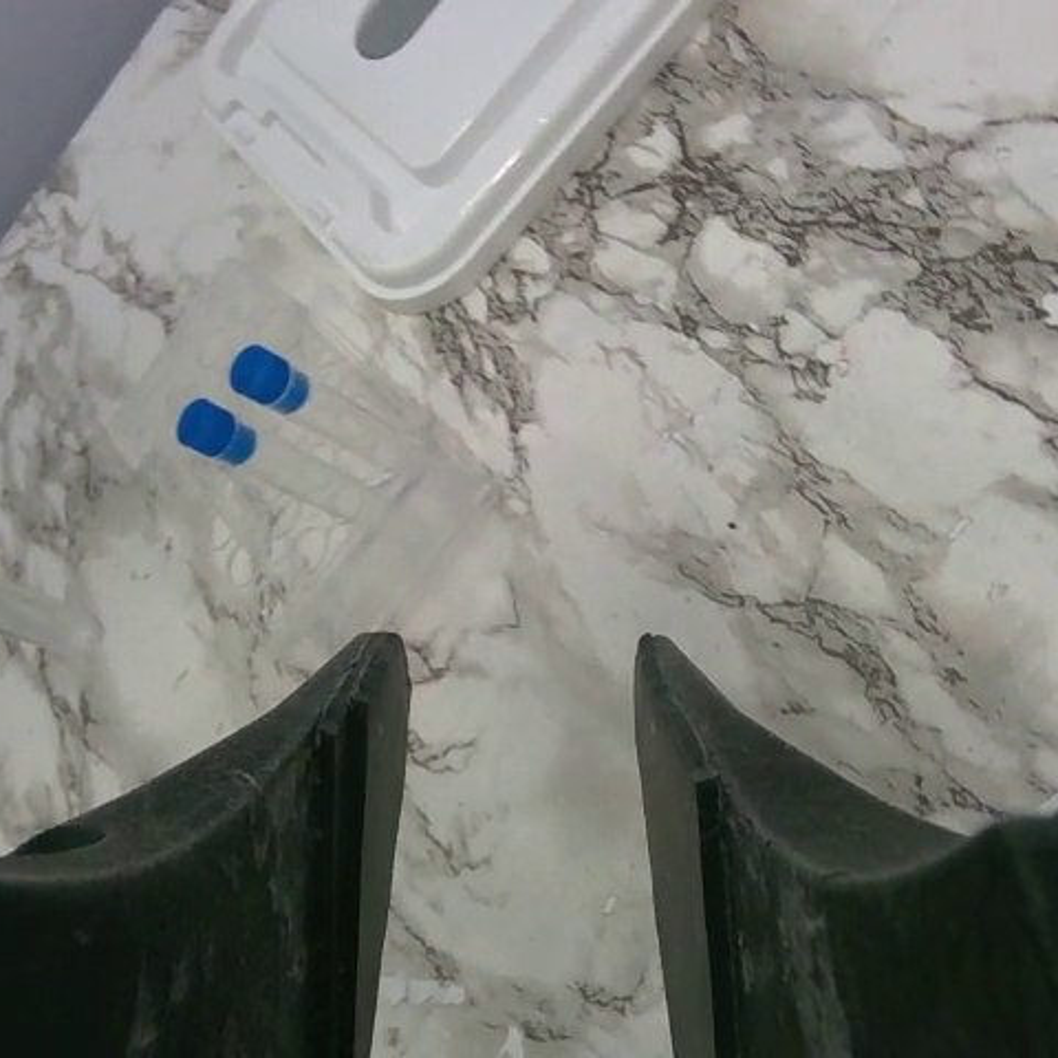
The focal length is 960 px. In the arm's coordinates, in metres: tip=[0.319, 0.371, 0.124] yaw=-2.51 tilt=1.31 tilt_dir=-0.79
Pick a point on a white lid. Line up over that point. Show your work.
White lid: pixel (413, 144)
Where the gripper would land: (736, 754)
Offset right in the picture ~ -0.090 m
Offset up in the picture ~ 0.214 m
Picture right, in the arm's axes = (cos(yaw), sin(yaw)) = (cos(-2.51), sin(-2.51)) = (-0.807, -0.590)
Picture up, in the arm's axes = (-sin(yaw), cos(yaw)) = (0.590, -0.807)
Move = offset right * picture right + offset up * picture up = -0.090 * (-0.807, -0.590) + 0.214 * (0.590, -0.807) = (0.199, -0.120) m
Target = tip + move = (0.319, 0.371) + (0.199, -0.120) = (0.518, 0.251) m
Distance to move = sqrt(0.199**2 + (-0.120)**2) = 0.232 m
Already lined up (within 0.02 m)? 0.232 >= 0.02, so no
